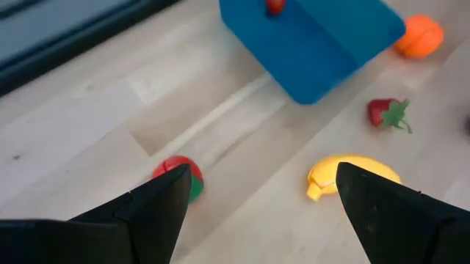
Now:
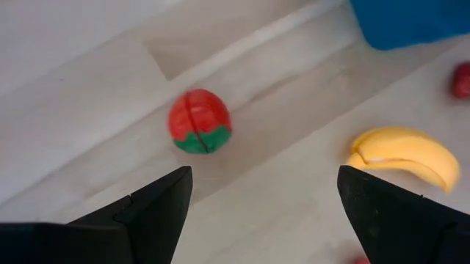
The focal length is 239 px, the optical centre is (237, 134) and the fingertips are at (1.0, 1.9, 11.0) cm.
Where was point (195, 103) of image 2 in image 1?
[170, 164]
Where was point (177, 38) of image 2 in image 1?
[155, 125]
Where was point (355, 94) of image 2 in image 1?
[298, 139]
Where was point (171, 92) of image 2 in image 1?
[153, 165]
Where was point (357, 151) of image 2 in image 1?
[313, 181]
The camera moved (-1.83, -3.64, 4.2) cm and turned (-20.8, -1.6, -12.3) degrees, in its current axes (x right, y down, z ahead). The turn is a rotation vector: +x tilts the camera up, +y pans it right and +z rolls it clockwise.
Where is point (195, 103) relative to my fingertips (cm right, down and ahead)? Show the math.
In image 1: (170, 164)
Lens distortion: small
Without the rotation = (170, 164) rotated by (20.8, 1.6, 12.3) degrees = (180, 62)
Parallax in y = 62 - 103 = -41 px
Pixels from centre = 62 - 134 = -72 px
Depth = (focal length × move down - pixels from centre × move ahead) / parallax = (239 × (-3.64) - (-72) × 4.2) / (-41) = (-869.96 - (-302.4)) / (-41) = -567.56 / (-41) = 13.8 cm
Right of the camera = (x - centre x) × depth / focal length = (195 - 237) × 13.8 / 239 = -2.4 cm
Down from the camera = (y - centre y) × depth / focal length = (103 - 134) × 13.8 / 239 = -1.8 cm
Offset = (right, down, depth) - fingertips = (-2.4, -1.8, 13.8) - (1.0, 1.9, 11.0) = (-3.4, -3.7, 2.8) cm
If I closed now, would that point be between the fingertips? no
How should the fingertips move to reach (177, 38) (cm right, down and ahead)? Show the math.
In image 1: (155, 125)
Lens distortion: small
Without the rotation = (155, 125) rotated by (20.8, 1.6, 12.3) degrees = (169, 15)
Parallax in y = 15 - 38 = -23 px
Pixels from centre = 15 - 134 = -119 px
Depth = (focal length × move down - pixels from centre × move ahead) / parallax = (239 × (-3.64) - (-119) × 4.2) / (-23) = (-869.96 - (-499.8)) / (-23) = -370.16 / (-23) = 16.1 cm
Right of the camera = (x - centre x) × depth / focal length = (177 - 237) × 16.1 / 239 = -4.0 cm
Down from the camera = (y - centre y) × depth / focal length = (38 - 134) × 16.1 / 239 = -6.5 cm
Offset = (right, down, depth) - fingertips = (-4.0, -6.5, 16.1) - (1.0, 1.9, 11.0) = (-5.0, -8.4, 5.1) cm
If I closed now, would that point be between the fingertips? no
